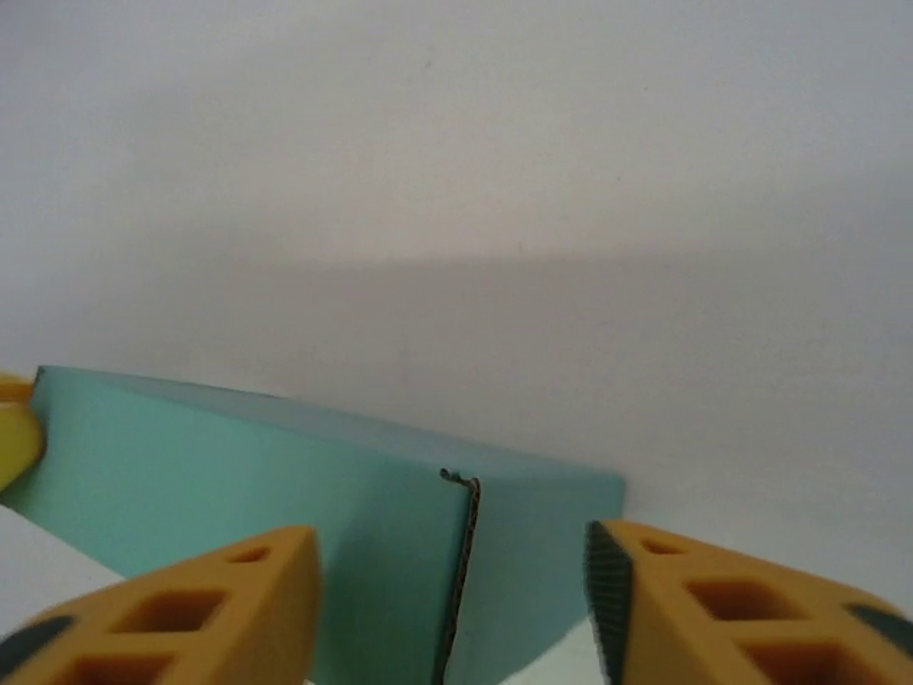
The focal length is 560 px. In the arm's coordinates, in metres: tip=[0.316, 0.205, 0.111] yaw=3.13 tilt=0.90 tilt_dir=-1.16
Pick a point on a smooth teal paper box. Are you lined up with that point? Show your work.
Smooth teal paper box: at (451, 538)
Spot straight below the gripper: (465, 553)
Error right in the picture ~ 0.001 m
Error up in the picture ~ 0.003 m
Picture right, in the arm's axes = (cos(yaw), sin(yaw)) = (cos(3.13), sin(3.13)) = (-1.000, 0.012)
Picture up, in the arm's axes = (-sin(yaw), cos(yaw)) = (-0.012, -1.000)
Move = error right * picture right + error up * picture up = 0.001 * (-1.000, 0.012) + 0.003 * (-0.012, -1.000) = (-0.001, -0.003) m
Goal = tip + move = (0.316, 0.205) + (-0.001, -0.003) = (0.315, 0.202) m
Distance to move = sqrt((-0.001)**2 + (-0.003)**2) = 0.003 m
Lined up (within 0.02 m)? 0.003 < 0.02, so yes
